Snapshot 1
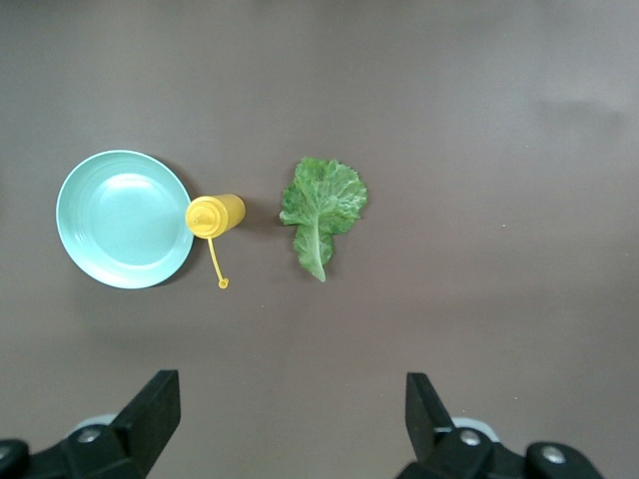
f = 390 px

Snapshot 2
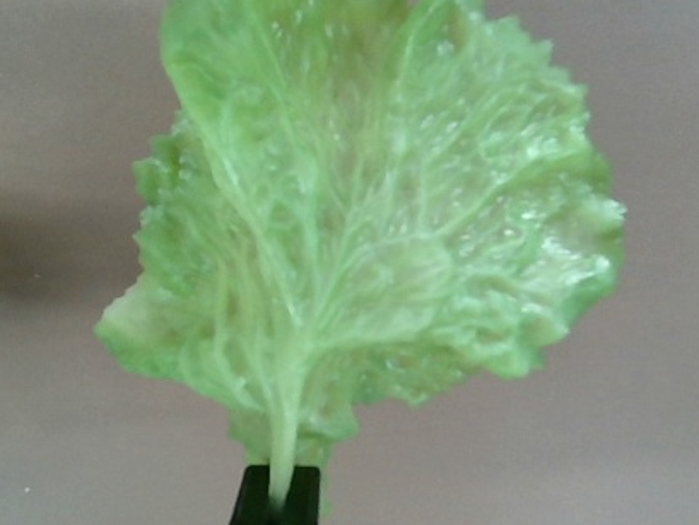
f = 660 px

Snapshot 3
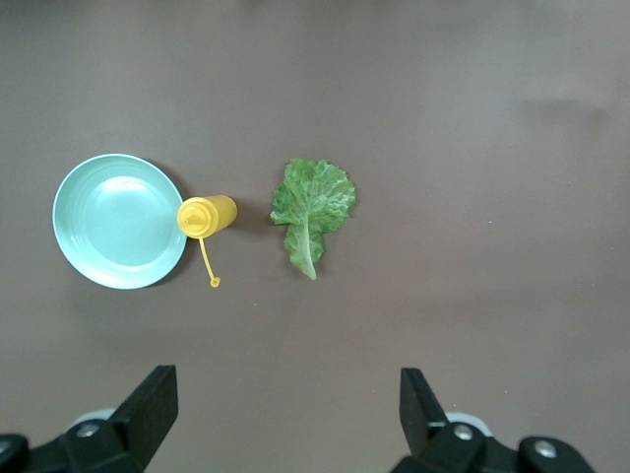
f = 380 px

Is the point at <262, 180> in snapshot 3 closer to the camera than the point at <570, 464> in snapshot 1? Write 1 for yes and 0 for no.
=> 0
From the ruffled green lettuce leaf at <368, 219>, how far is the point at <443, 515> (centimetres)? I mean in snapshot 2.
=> Approximately 28.3 centimetres
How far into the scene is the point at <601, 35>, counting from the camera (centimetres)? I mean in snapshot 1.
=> Approximately 52.8 centimetres
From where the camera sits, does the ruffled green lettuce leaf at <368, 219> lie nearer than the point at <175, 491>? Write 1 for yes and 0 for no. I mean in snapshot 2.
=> 1
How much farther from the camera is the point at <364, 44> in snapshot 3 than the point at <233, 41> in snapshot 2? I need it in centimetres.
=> 41.8 centimetres
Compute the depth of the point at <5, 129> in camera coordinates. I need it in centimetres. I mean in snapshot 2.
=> Approximately 23.6 centimetres
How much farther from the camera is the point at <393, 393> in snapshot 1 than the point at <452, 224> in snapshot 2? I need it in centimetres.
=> 48.3 centimetres
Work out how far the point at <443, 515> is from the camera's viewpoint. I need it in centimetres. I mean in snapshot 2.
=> Approximately 36.6 centimetres
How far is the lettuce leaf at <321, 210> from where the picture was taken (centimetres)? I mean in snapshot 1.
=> Approximately 54.6 centimetres
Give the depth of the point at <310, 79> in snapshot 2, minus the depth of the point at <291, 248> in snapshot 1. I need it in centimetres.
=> -45.6 centimetres
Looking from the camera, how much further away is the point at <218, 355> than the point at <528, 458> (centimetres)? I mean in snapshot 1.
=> Approximately 50.8 centimetres
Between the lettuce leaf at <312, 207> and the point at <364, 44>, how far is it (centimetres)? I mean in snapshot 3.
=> Approximately 24.2 centimetres
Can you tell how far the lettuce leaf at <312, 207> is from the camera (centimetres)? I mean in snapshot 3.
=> Approximately 55.0 centimetres
